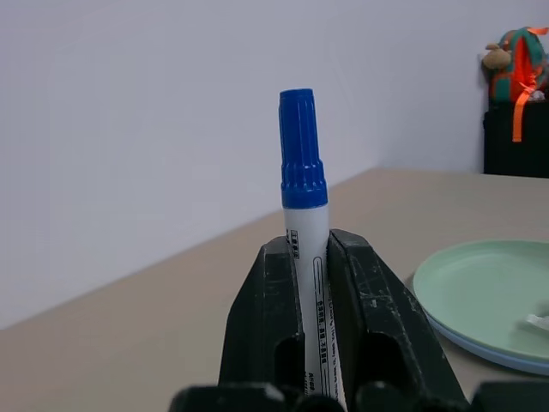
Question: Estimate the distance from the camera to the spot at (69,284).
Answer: about 50.9 cm

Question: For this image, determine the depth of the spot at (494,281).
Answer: about 36.2 cm

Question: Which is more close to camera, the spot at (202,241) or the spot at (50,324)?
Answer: the spot at (50,324)

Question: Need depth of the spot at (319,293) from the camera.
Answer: about 9.4 cm

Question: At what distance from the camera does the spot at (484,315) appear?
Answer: about 32.0 cm

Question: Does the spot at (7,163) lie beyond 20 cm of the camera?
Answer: yes

